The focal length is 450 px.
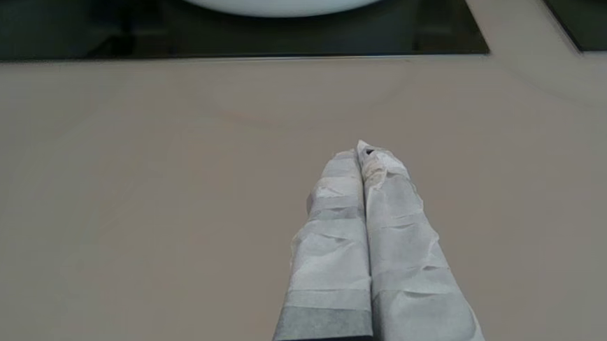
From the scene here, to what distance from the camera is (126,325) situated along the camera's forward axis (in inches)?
9.51

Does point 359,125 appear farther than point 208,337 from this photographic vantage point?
Yes

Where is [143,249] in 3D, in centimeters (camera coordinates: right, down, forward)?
(-9.5, 4.7, 27.3)

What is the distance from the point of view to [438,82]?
0.37 m

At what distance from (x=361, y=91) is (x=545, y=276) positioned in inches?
7.51

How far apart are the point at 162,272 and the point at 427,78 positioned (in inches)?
9.92

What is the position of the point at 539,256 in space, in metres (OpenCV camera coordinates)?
(0.139, 0.051, 0.257)

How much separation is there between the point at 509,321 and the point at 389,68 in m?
0.23

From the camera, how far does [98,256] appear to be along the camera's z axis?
0.889ft

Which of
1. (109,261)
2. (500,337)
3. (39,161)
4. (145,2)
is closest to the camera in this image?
(500,337)

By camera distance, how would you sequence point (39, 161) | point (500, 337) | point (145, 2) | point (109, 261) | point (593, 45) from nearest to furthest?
point (500, 337) < point (109, 261) < point (39, 161) < point (593, 45) < point (145, 2)

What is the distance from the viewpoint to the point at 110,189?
306 mm

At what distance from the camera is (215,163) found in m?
0.32

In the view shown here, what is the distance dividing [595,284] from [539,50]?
9.07 inches

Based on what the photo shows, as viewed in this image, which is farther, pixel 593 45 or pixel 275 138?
pixel 593 45

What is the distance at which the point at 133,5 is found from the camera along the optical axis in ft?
1.54

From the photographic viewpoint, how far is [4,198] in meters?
0.30

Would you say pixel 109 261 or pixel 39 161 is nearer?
pixel 109 261

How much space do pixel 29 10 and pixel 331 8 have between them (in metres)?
0.31

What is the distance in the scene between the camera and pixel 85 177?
314 millimetres

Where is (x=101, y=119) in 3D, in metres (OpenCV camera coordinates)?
(-0.154, -0.039, 0.353)

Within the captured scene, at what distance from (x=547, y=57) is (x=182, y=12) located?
0.34 metres

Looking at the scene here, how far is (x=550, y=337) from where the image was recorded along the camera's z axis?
226mm
